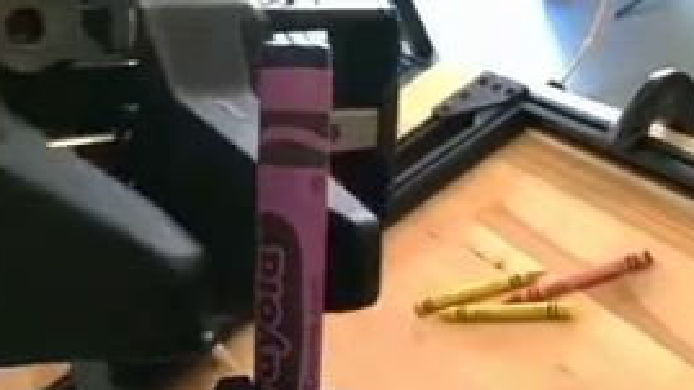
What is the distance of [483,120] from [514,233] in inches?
5.43

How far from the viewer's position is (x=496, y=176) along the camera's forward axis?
2.245 feet

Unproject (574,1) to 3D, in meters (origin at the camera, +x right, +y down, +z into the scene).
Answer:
(0.710, -0.611, 2.891)

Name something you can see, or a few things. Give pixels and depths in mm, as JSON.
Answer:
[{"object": "purple crayon", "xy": [285, 256], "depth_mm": 97}]

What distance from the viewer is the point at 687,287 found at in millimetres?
515

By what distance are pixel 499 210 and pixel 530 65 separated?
6.960 feet

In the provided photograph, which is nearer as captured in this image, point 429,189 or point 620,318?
point 620,318

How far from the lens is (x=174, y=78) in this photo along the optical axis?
5.68 inches

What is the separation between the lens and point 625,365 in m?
0.489

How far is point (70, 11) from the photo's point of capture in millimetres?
165

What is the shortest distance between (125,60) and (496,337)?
419mm

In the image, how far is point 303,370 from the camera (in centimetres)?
9.8

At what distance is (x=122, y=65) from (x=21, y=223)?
0.249ft

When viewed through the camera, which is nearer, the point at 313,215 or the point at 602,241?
the point at 313,215

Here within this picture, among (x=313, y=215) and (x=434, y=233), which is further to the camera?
(x=434, y=233)

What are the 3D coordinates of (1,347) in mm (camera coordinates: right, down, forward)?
(-46, 20, 106)

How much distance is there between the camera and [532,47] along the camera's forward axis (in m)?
2.773

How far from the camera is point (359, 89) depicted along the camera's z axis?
0.205 metres
